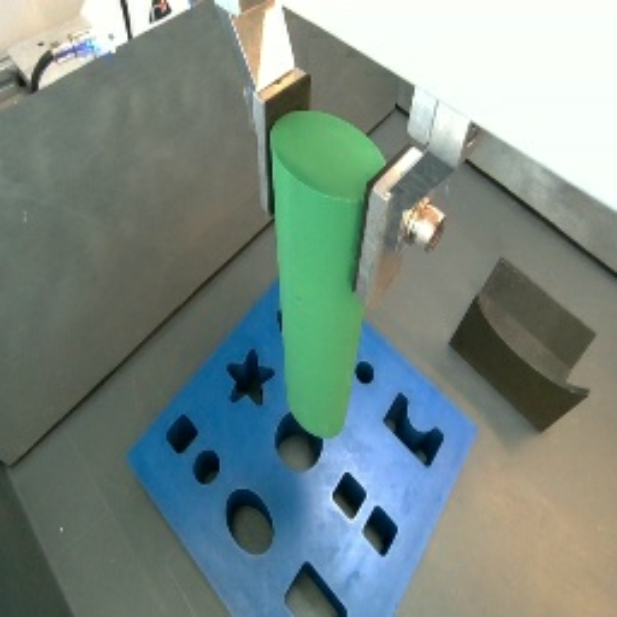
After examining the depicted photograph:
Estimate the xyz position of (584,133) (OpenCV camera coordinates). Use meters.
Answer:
(0.046, -0.022, 0.061)

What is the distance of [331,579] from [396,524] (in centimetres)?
6.4

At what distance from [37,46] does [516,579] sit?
908 mm

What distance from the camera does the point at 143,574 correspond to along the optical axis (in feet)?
1.085

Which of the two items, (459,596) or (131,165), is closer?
(459,596)

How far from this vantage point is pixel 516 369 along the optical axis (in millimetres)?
389

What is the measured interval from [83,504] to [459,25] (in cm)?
40.9

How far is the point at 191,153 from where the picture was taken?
0.433m

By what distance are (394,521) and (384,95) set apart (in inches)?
19.38

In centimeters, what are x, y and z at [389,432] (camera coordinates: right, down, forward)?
(8.0, 8.3, 34.5)

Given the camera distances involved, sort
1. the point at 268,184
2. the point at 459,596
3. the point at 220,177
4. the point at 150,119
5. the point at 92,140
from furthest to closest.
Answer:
the point at 220,177, the point at 150,119, the point at 92,140, the point at 459,596, the point at 268,184

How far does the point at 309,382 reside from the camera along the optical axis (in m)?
0.197

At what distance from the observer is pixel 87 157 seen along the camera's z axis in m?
0.373

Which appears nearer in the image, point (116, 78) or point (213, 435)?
point (213, 435)

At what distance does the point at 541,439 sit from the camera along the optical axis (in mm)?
401

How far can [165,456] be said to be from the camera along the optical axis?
0.326 m

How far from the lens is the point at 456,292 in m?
0.479

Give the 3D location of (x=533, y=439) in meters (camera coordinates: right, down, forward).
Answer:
(0.249, 0.104, 0.401)

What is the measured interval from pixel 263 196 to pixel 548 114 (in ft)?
0.352

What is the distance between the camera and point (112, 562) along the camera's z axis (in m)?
0.333

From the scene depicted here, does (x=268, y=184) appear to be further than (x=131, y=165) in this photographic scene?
No

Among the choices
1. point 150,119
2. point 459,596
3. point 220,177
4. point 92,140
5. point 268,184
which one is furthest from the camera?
point 220,177

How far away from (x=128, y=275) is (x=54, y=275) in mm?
69
